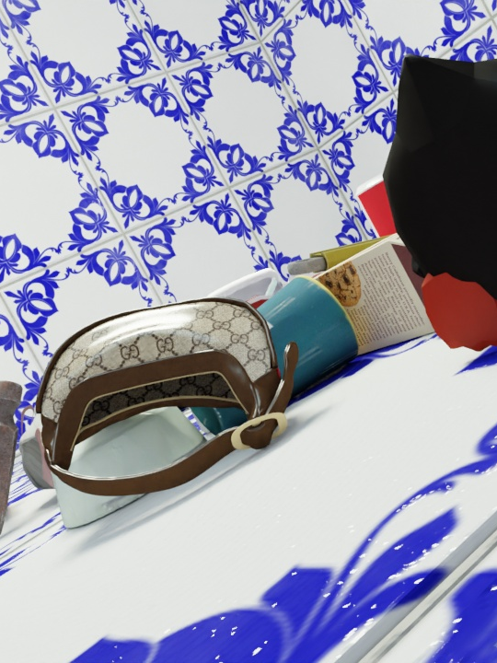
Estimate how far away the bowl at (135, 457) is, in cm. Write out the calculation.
Edges: (57, 501), (193, 423)
Real size ≈ 11.2 cm
Size in the image = √((193 - 57)² + (501 - 423)²) = 157 px
Focal length ≈ 840 px
Distance from the camera = focal length · real size / size in the image = 840 · 11.2 / 157 = 59.9 cm
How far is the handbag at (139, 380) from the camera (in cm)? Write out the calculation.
Edges: (36, 399), (291, 399)
Real size ≈ 16.0 cm
Size in the image = 291 - 36 = 255 px
Distance from the camera = focal length · real size / size in the image = 840 · 16.0 / 255 = 52.7 cm
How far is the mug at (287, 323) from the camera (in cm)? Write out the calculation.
Edges: (192, 412), (343, 306)
Real size ≈ 13.7 cm
Size in the image = √((343 - 192)² + (412 - 306)²) = 184 px
Distance from the camera = focal length · real size / size in the image = 840 · 13.7 / 184 = 62.5 cm
